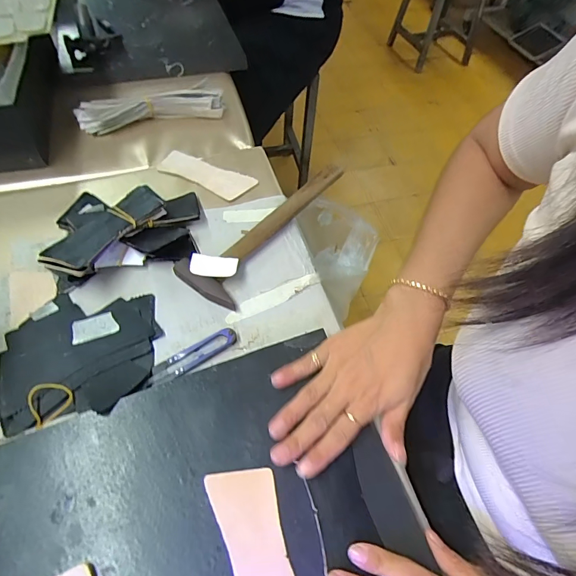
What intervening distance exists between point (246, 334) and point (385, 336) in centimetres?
14.6

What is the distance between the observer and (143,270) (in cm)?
44.3

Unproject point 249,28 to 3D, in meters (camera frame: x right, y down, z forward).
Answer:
(-0.091, -0.617, 0.940)

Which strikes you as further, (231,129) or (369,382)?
(231,129)

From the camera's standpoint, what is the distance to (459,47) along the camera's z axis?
2145 millimetres

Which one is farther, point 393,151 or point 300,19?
point 393,151

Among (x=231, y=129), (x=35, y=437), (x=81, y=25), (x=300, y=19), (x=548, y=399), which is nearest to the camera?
(x=548, y=399)

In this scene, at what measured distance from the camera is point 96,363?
0.378 meters

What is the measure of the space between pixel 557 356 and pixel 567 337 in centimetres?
1.1

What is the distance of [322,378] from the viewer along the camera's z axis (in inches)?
13.65

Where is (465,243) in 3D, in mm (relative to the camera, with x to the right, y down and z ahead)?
(164, -41, 364)

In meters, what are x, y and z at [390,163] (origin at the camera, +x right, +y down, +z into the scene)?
(0.437, -0.531, 1.689)

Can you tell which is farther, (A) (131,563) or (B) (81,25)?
(B) (81,25)

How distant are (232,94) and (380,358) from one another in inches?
21.07

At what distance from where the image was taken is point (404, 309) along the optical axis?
0.339 metres

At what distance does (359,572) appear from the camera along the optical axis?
0.921ft

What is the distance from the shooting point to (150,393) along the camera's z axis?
1.147 ft

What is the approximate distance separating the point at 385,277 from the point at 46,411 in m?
1.067

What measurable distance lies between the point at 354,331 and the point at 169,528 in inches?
8.38

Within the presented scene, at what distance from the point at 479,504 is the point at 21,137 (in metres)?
0.630

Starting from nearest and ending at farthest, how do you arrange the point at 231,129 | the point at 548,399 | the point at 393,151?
the point at 548,399, the point at 231,129, the point at 393,151

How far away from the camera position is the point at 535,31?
7.223 ft

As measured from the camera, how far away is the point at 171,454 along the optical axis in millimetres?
322
